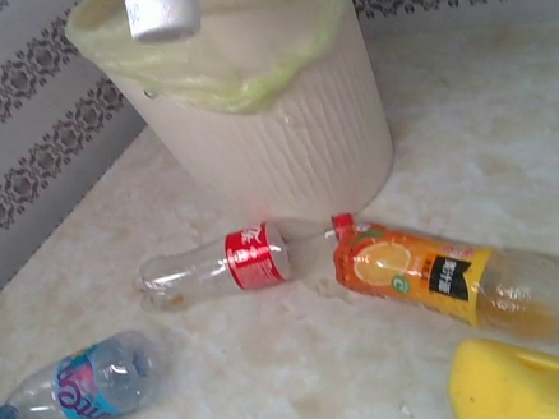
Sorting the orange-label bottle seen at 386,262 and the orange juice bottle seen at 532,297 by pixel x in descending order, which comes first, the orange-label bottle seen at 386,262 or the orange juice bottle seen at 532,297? the orange juice bottle
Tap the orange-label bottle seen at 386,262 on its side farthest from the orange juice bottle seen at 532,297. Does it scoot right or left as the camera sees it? right
